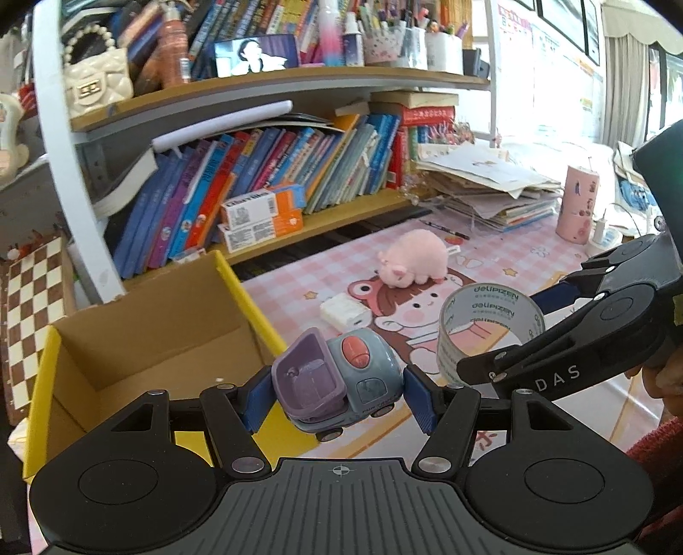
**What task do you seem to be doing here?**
I seem to be tidying the desk by picking up items and putting them in the open box.

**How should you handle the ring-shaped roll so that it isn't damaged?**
Grip its wall lightly and avoid squeezing the ring out of shape.

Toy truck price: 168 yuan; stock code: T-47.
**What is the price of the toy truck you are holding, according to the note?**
The toy truck costs 168 yuan.

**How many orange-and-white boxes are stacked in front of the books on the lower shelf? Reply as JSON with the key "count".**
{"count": 2}

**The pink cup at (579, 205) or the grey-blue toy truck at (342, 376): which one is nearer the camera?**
The grey-blue toy truck

